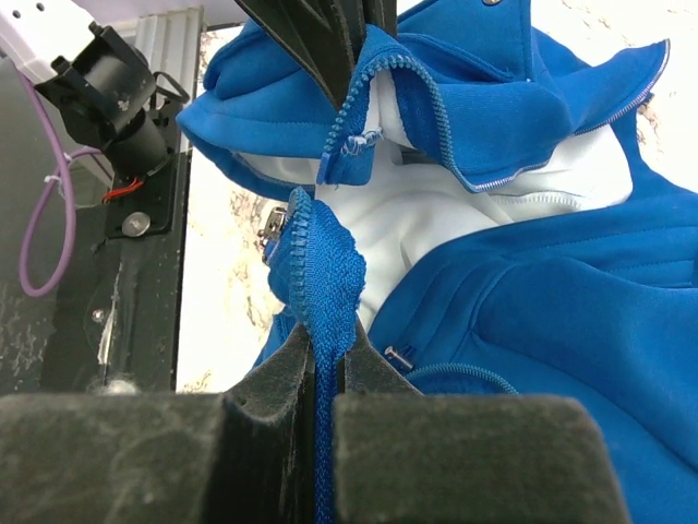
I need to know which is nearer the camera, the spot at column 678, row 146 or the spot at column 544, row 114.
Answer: The spot at column 544, row 114
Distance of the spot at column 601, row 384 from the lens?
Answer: 23.0 centimeters
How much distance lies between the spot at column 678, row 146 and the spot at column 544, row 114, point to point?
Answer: 31.2 centimeters
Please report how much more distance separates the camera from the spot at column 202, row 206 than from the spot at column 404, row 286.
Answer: 13.1 centimeters
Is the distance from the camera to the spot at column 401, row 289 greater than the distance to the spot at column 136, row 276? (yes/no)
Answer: No
